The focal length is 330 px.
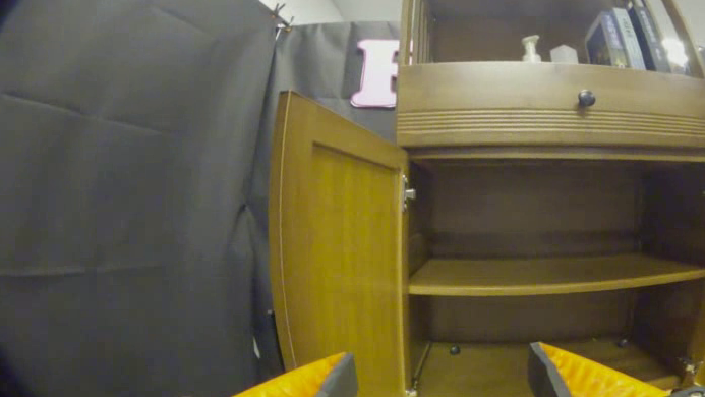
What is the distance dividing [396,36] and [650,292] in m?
1.345

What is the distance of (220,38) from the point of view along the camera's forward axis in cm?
96.6

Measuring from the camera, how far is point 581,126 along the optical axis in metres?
0.385

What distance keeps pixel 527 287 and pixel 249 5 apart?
1.442m

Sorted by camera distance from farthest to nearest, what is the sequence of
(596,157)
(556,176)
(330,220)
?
(556,176), (596,157), (330,220)

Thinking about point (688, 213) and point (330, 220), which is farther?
point (688, 213)

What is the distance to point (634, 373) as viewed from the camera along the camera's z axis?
0.409 meters

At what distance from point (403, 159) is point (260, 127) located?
2.742 feet

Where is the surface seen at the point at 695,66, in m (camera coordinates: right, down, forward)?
(0.618, -0.295, 0.295)

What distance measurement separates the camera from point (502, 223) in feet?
2.461

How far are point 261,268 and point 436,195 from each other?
0.648 m

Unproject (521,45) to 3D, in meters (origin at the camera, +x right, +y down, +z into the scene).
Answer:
(0.484, -0.540, 0.788)

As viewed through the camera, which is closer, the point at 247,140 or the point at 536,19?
the point at 536,19

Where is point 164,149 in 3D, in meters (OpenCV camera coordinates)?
(-0.532, -0.144, 0.782)

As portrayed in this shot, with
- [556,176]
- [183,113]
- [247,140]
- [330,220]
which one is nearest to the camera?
[330,220]

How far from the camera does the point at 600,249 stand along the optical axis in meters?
0.650

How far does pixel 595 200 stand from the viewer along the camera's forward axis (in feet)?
2.171

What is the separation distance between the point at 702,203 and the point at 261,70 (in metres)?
1.439

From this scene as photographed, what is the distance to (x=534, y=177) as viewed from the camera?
0.725 meters

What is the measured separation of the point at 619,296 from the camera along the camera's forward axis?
0.636m

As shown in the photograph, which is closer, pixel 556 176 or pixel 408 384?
pixel 408 384

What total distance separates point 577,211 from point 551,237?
4.15 inches

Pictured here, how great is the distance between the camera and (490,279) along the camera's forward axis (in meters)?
0.489
